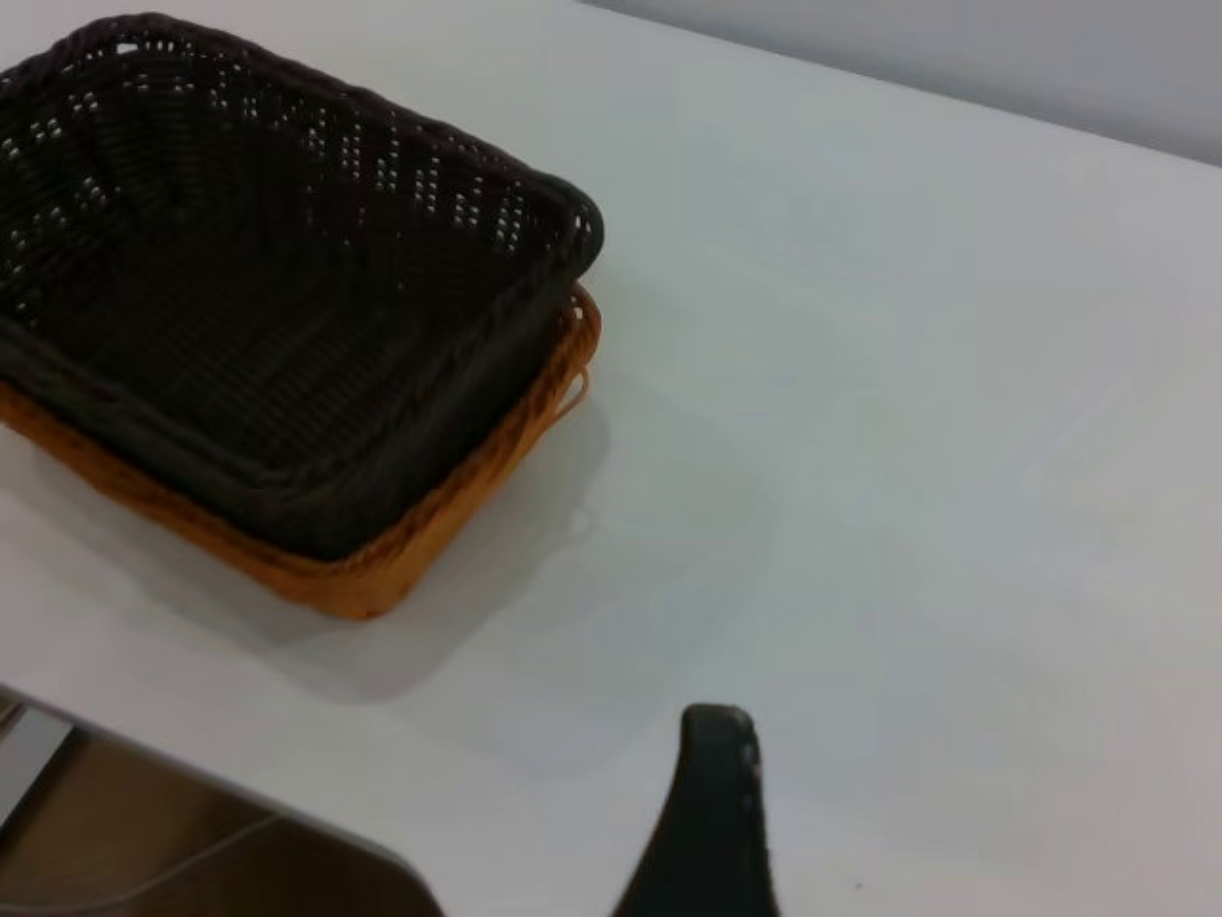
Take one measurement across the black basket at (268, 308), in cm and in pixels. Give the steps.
Actual size ≈ 22.1 cm
Edge pixels: (154, 521), (364, 90)
Size in pixels = √((364 − 154)² + (521 − 90)²) = 479 px
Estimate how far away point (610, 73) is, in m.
0.760
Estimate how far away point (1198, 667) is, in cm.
52.5
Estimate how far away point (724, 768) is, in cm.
10.9
